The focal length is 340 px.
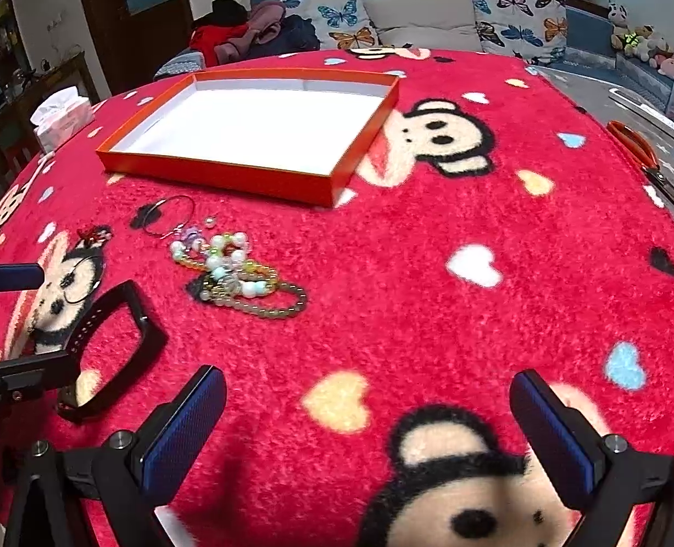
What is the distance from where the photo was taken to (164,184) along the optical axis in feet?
0.927

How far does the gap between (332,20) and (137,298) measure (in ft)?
5.811

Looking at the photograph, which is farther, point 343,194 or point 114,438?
point 343,194

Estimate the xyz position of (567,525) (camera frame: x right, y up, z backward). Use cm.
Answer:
(9.9, -11.5, -9.2)

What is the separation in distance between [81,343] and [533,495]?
0.901ft

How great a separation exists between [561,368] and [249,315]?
17.1 cm

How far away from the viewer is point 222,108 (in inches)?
14.07

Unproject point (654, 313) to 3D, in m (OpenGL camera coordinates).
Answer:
(0.200, -0.027, -0.142)

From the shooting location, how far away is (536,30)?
122.5 centimetres

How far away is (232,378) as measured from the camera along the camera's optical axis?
161 millimetres

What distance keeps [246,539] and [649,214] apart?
35.5 cm

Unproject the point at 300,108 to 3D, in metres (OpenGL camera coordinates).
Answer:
(-0.042, 0.177, -0.332)

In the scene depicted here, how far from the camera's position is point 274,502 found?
12.3 centimetres

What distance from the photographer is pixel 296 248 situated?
21.5cm

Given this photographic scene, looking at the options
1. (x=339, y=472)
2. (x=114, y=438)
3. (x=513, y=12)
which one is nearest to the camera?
(x=114, y=438)

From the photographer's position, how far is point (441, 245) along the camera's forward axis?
0.652ft

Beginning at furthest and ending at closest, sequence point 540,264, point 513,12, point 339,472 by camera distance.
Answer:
point 513,12 → point 540,264 → point 339,472

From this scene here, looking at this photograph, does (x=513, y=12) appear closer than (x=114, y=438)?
No

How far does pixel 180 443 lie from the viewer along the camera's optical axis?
0.078 meters

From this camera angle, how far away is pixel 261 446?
13.9 cm

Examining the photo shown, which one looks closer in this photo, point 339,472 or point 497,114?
point 339,472

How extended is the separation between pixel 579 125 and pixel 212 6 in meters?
1.764

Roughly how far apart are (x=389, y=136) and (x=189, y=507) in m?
0.313
